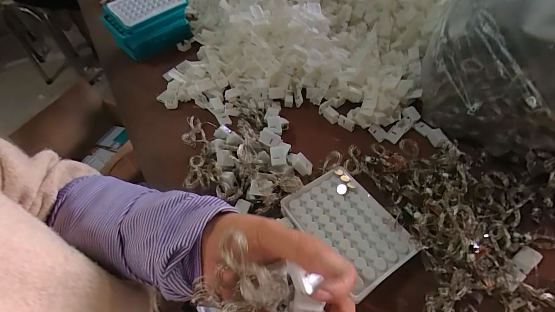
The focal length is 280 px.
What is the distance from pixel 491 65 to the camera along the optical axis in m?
0.360

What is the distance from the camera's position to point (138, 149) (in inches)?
17.35

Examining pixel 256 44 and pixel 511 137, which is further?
pixel 256 44

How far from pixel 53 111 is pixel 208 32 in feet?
4.069

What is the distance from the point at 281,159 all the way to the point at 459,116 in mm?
261

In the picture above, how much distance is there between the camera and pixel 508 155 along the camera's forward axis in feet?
1.210

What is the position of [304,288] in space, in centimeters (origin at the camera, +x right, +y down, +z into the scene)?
(1.8, 8.8, 18.5)

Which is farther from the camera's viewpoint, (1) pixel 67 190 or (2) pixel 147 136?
(2) pixel 147 136

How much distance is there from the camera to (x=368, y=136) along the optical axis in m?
0.427

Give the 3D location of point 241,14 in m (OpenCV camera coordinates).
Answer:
(-0.069, -0.274, 0.540)

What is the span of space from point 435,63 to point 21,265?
0.523 m

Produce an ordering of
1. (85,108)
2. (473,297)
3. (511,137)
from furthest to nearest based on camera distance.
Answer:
(85,108)
(511,137)
(473,297)

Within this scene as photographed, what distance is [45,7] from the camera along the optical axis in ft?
5.122

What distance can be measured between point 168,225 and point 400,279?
240mm

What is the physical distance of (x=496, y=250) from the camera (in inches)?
11.55

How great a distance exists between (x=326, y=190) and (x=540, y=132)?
26.6 centimetres

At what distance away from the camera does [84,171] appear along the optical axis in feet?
1.055

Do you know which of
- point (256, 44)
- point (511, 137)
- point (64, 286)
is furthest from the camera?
point (256, 44)

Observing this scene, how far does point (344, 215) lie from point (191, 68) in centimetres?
36.9

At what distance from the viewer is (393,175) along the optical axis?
0.347 metres

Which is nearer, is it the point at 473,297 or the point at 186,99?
the point at 473,297

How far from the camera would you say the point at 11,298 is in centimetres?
17.4

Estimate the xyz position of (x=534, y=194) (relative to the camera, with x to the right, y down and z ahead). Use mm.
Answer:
(327, 49, 354)
